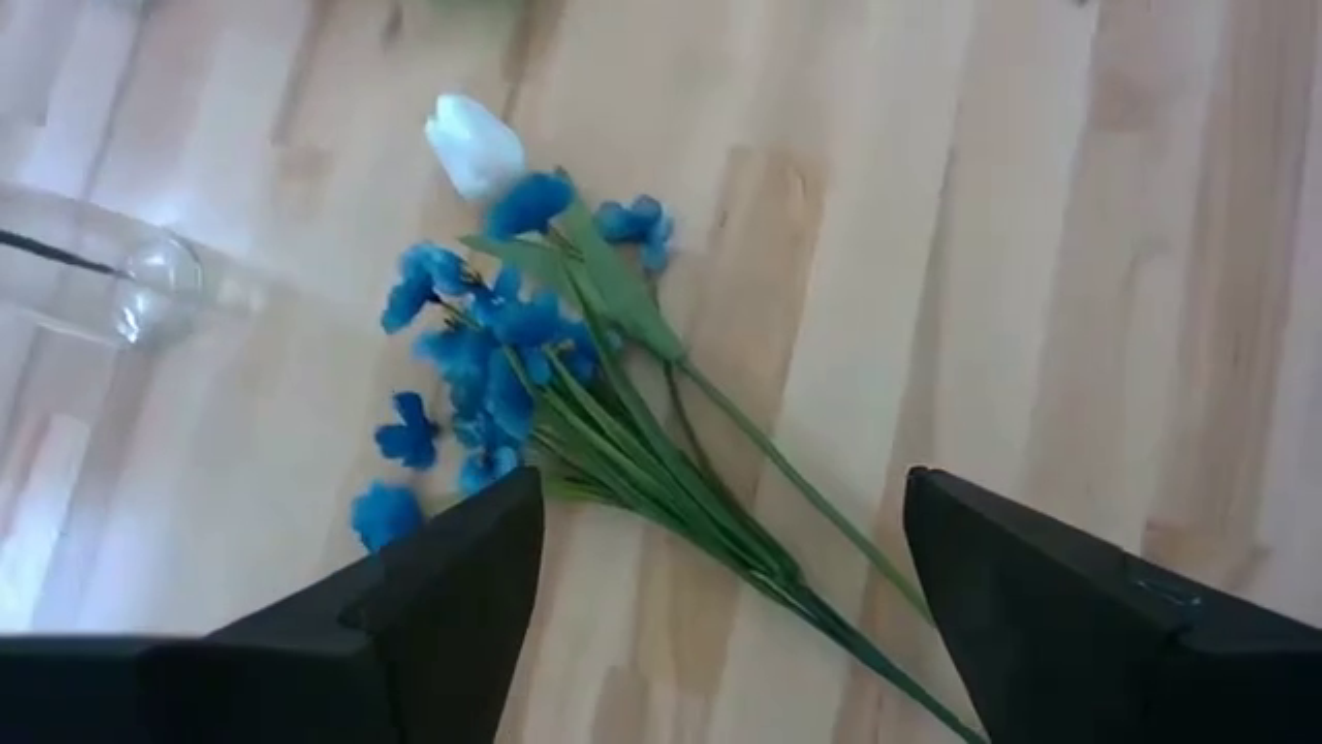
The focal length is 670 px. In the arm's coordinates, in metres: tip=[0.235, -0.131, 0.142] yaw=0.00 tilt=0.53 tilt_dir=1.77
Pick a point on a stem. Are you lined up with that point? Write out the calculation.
Stem: pixel (705, 383)
Going straight down, the gripper lands at: (740, 492)
Offset right in the picture: about -0.013 m
Offset up in the picture: about 0.043 m
Picture right, in the arm's axes = (cos(yaw), sin(yaw)) = (cos(0.00), sin(0.00)) = (1.000, 0.000)
Picture up, in the arm's axes = (-sin(yaw), cos(yaw)) = (0.000, 1.000)
Move = offset right * picture right + offset up * picture up = -0.013 * (1.000, 0.000) + 0.043 * (0.000, 1.000) = (-0.013, 0.043) m
New position = tip + move = (0.235, -0.131) + (-0.013, 0.043) = (0.222, -0.088) m
Distance to move = sqrt((-0.013)^2 + 0.043^2) = 0.045 m
Lined up (within 0.02 m)? 0.045 >= 0.02, so no
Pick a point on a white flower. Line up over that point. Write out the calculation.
White flower: pixel (476, 143)
Going straight down, the gripper lands at: (740, 492)
Offset right in the picture: about -0.099 m
Offset up in the picture: about 0.135 m
Picture right, in the arm's axes = (cos(yaw), sin(yaw)) = (cos(0.00), sin(0.00)) = (1.000, 0.000)
Picture up, in the arm's axes = (-sin(yaw), cos(yaw)) = (0.000, 1.000)
Move = offset right * picture right + offset up * picture up = -0.099 * (1.000, 0.000) + 0.135 * (0.000, 1.000) = (-0.099, 0.135) m
New position = tip + move = (0.235, -0.131) + (-0.099, 0.135) = (0.136, 0.004) m
Distance to move = sqrt((-0.099)^2 + 0.135^2) = 0.167 m
Already lined up (within 0.02 m)? 0.167 >= 0.02, so no
